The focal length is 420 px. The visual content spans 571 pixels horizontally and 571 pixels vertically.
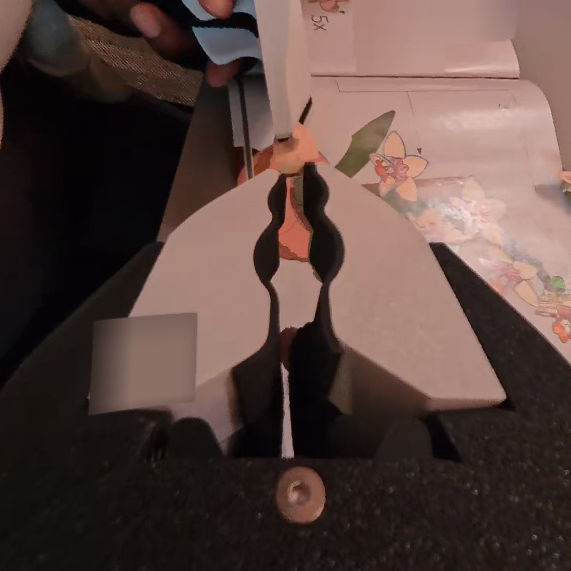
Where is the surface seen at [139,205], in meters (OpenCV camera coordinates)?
(-0.103, -0.061, 0.293)

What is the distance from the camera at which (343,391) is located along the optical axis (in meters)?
0.075

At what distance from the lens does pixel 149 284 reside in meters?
0.085

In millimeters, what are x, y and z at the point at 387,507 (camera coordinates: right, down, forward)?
(12, 24, 54)

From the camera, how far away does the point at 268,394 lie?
0.080 meters

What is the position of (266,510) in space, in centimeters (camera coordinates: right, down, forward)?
(-0.2, 2.4, 5.4)

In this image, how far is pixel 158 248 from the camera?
93mm

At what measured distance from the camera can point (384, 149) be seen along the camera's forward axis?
203 millimetres

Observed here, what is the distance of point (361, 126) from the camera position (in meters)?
0.203

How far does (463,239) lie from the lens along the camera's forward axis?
0.199m

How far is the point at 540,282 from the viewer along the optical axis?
19.9 centimetres

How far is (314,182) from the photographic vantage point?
0.113 meters
